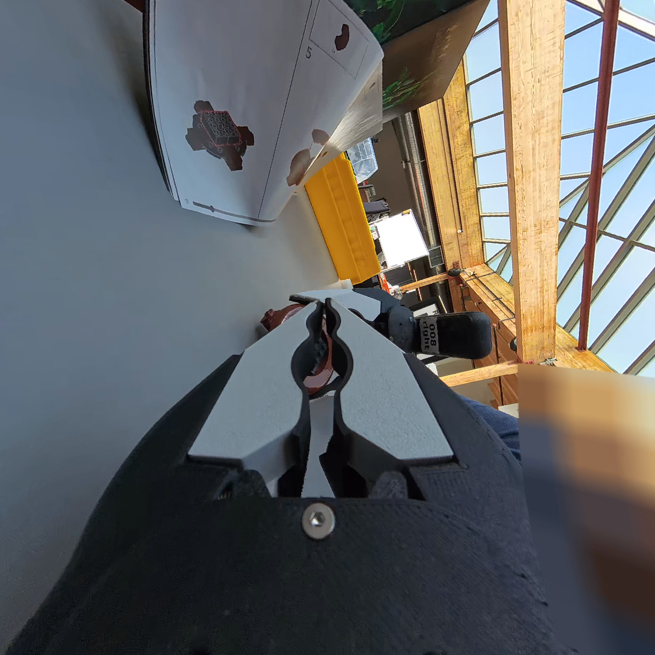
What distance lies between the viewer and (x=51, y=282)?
10.0cm

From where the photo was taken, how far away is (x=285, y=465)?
7.3 centimetres

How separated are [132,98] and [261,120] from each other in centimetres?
9.0

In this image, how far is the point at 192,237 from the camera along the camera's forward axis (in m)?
0.184

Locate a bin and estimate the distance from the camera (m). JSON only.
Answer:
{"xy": [343, 225], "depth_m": 0.625}

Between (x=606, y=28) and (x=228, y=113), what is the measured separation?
537.4 centimetres

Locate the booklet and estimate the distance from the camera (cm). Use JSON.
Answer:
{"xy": [246, 114], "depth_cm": 21.4}

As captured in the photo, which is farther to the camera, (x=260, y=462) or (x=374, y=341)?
(x=374, y=341)

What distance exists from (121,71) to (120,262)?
0.127 m

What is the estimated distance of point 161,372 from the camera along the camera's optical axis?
0.133 m

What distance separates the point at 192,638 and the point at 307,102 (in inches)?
11.95

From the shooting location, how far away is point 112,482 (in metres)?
0.060

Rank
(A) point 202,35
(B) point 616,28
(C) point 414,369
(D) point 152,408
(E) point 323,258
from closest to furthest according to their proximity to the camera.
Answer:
(C) point 414,369 < (D) point 152,408 < (A) point 202,35 < (E) point 323,258 < (B) point 616,28

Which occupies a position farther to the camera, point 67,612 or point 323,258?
point 323,258

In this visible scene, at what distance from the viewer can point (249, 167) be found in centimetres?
23.7

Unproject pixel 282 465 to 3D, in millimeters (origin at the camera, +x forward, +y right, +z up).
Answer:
(72, -11, -36)

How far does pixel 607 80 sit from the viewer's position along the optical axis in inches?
129.24

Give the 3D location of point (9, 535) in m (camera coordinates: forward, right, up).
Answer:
(0.074, -0.085, -0.055)

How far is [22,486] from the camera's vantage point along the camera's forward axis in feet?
0.259
